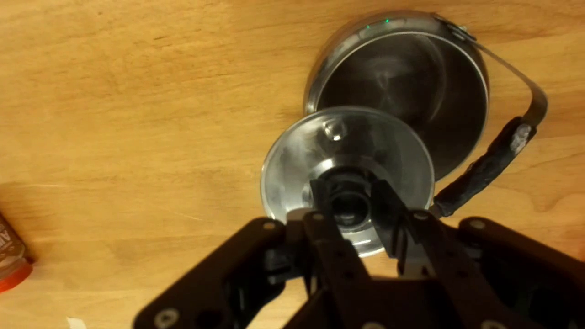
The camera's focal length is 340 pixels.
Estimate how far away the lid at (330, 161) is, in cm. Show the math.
Real size ≈ 8.8 cm
Opposite edges: (262, 169), (427, 152)
Size in the image = sqrt((427 - 262)^2 + (169 - 152)^2) = 166 px
Depth = focal length * real size / size in the image = 340 * 8.8 / 166 = 18.0 cm
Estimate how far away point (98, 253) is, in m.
0.376
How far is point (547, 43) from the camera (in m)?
0.227
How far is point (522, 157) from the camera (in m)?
0.266
